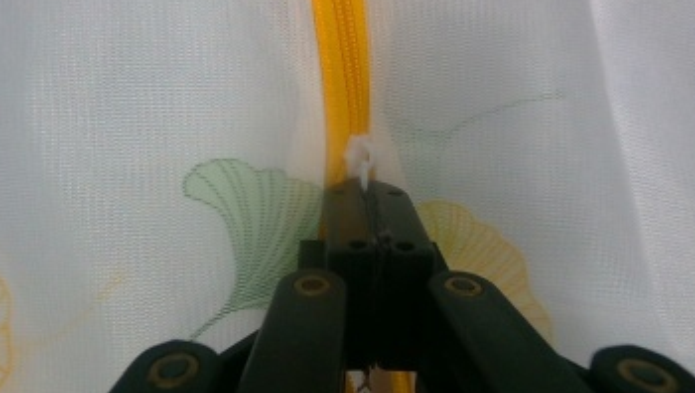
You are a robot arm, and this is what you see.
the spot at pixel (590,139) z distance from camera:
0.128m.
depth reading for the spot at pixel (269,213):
0.116m.
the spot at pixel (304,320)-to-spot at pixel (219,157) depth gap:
0.051m.
